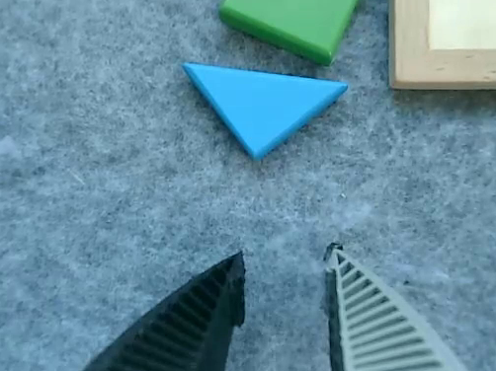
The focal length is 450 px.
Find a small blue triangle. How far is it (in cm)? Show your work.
Pixel: (263, 102)
Edges: (254, 158), (265, 72)
Size in the image = sqrt((265 - 254)^2 + (158 - 72)^2) = 87 px
Actual size ≈ 2.4 cm
Distance from the camera = focal length * actual size / size in the image = 450 * 2.4 / 87 = 12.4 cm
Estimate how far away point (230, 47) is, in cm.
13.1
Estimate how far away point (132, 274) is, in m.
0.126
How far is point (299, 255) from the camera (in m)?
0.127
